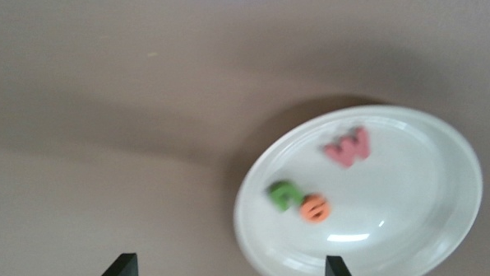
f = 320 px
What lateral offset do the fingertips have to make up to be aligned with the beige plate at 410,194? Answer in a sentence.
I need to move sideways to line up with the beige plate at 410,194, and the move is 14.6 centimetres to the right.
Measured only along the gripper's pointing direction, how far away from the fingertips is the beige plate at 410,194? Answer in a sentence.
In the gripper's forward direction, the gap from the tips to the beige plate at 410,194 measures 11.0 centimetres.
